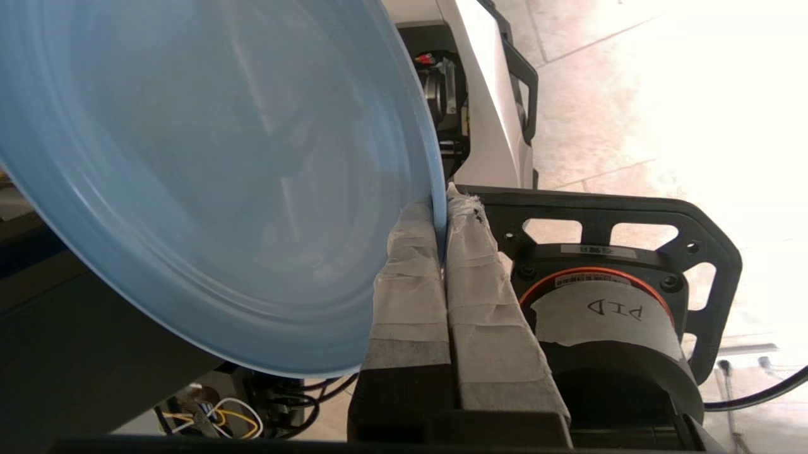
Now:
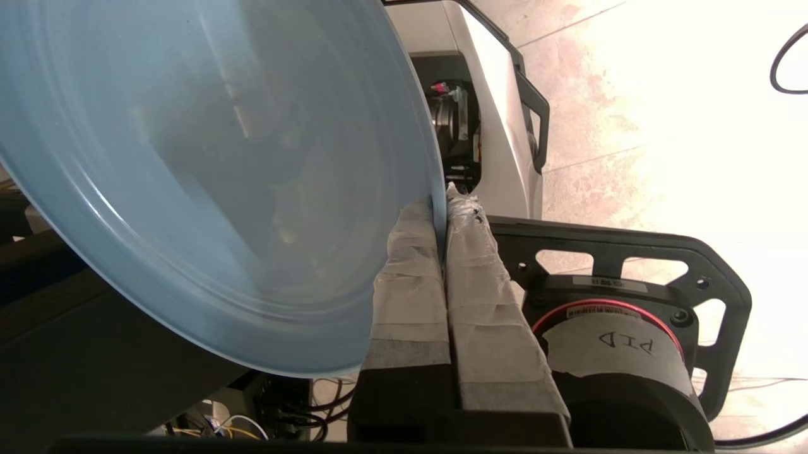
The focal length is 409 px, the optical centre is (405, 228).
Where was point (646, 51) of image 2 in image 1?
[754, 35]
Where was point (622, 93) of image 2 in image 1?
[720, 82]
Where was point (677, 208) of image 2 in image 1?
[771, 198]
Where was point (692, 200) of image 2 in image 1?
[788, 189]
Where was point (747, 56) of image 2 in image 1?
out of view
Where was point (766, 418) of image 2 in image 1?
out of view
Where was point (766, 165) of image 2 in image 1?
out of view
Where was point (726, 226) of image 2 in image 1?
out of view
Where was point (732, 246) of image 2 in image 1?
out of view
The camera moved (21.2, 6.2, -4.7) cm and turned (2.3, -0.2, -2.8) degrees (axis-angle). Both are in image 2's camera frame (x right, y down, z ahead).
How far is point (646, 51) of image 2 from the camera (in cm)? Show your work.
In image 1: (754, 35)
Lens distortion: small
Without the rotation = (754, 35) rotated by (-2.3, 0.2, 2.8) degrees = (759, 71)
Parallax in x = 759 - 646 = 113 px
Pixels from centre = 759 - 405 = 354 px
Depth = (focal length * move right - pixels from centre * move ahead) / parallax = (409 * 21.2 - 354 * (-4.7)) / 113 = (8670.8 - (-1663.8)) / 113 = 10334.6 / 113 = 91.5 cm
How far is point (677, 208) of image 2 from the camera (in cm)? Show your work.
In image 1: (771, 198)
Lens distortion: small
Without the rotation = (771, 198) rotated by (-2.3, 0.2, 2.8) degrees = (774, 232)
Parallax in x = 774 - 677 = 97 px
Pixels from centre = 774 - 405 = 369 px
Depth = (focal length * move right - pixels from centre * move ahead) / parallax = (409 * 21.2 - 369 * (-4.7)) / 97 = (8670.8 - (-1734.3)) / 97 = 10405.1 / 97 = 107.3 cm
